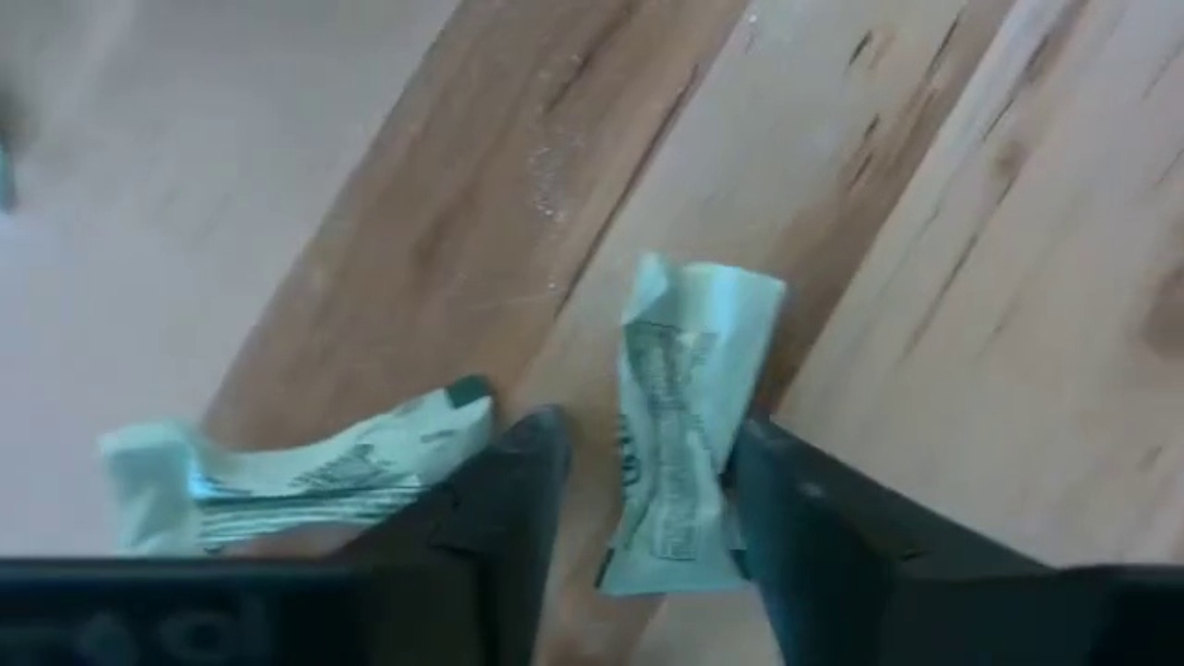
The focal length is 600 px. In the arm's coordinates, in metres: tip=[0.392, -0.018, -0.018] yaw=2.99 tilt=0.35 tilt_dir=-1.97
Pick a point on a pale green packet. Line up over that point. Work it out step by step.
Pale green packet: pixel (700, 311)
Where the gripper would land: (651, 444)
Error right in the picture ≈ 0.002 m
Error up in the picture ≈ 0.024 m
Picture right, in the arm's axes = (cos(yaw), sin(yaw)) = (cos(2.99), sin(2.99)) = (-0.989, 0.151)
Picture up, in the arm's axes = (-sin(yaw), cos(yaw)) = (-0.151, -0.989)
Move = error right * picture right + error up * picture up = 0.002 * (-0.989, 0.151) + 0.024 * (-0.151, -0.989) = (-0.006, -0.023) m
Target = tip + move = (0.392, -0.018) + (-0.006, -0.023) = (0.386, -0.041) m
Distance to move = sqrt((-0.006)^2 + (-0.023)^2) = 0.024 m
Lined up to begin with (within 0.02 m)? 0.024 >= 0.02, so no
